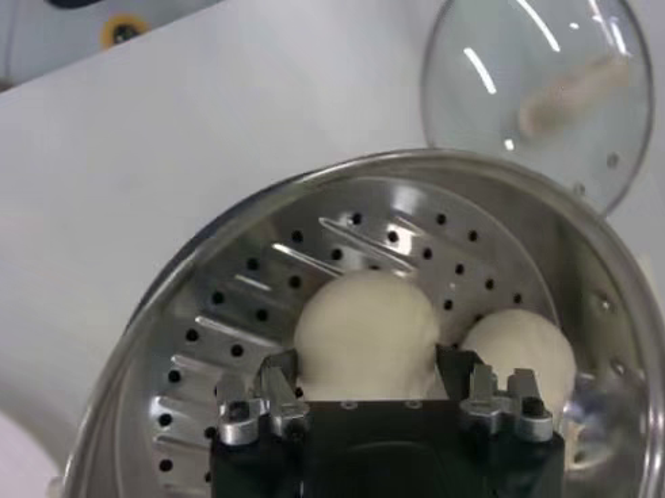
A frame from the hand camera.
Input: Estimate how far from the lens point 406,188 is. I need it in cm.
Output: 25.8 centimeters
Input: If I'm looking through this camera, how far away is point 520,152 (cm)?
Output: 44.9 centimeters
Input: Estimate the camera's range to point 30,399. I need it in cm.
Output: 34.5 centimeters
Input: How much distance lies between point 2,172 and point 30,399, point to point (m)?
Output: 0.172 meters
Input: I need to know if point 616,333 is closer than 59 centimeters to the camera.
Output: Yes
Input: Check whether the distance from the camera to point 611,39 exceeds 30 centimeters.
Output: Yes
